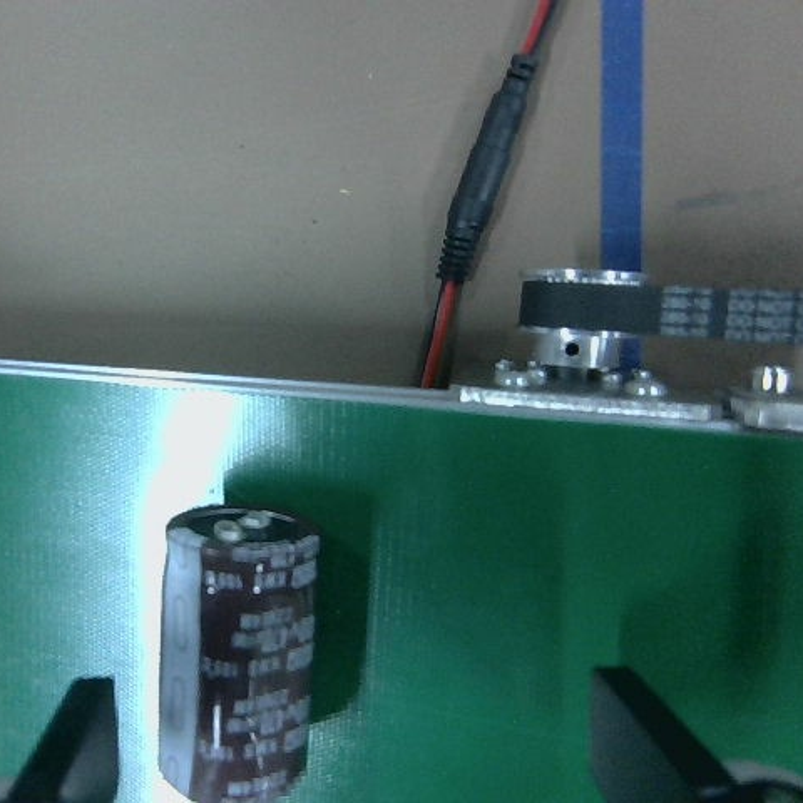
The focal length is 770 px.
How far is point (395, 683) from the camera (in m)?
0.160
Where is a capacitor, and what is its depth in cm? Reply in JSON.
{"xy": [240, 576], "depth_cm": 14.3}
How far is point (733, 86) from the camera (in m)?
0.192
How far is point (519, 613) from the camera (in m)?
0.152
